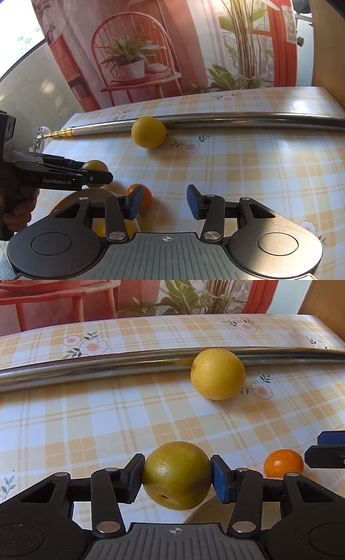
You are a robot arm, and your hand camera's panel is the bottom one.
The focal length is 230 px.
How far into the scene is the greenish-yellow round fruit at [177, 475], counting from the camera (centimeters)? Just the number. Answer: 12.4
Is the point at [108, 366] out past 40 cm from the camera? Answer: no
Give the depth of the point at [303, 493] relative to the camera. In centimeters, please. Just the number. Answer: 8.2
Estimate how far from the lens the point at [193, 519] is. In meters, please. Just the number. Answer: 0.148
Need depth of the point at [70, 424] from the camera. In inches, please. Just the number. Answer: 8.3
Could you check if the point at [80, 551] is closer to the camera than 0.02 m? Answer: no
